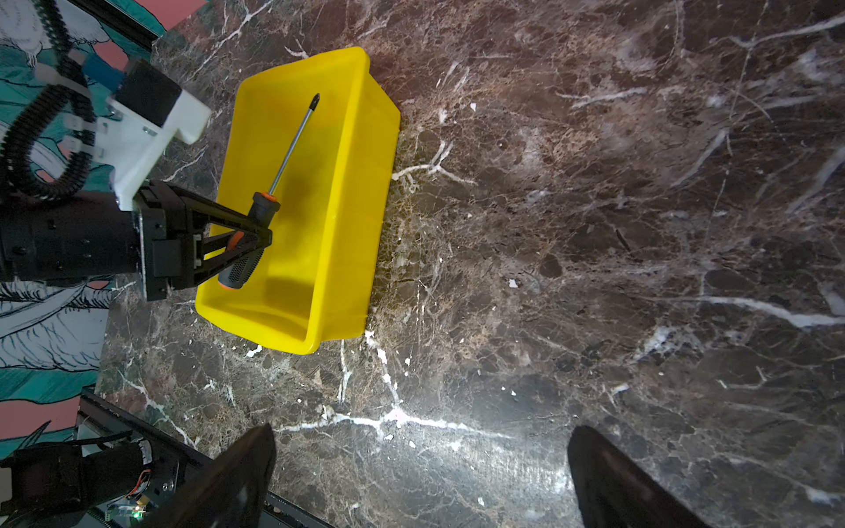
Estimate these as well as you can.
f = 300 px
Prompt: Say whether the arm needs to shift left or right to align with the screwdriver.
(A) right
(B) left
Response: (B) left

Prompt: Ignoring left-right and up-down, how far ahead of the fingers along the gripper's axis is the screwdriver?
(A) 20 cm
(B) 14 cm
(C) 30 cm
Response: (A) 20 cm

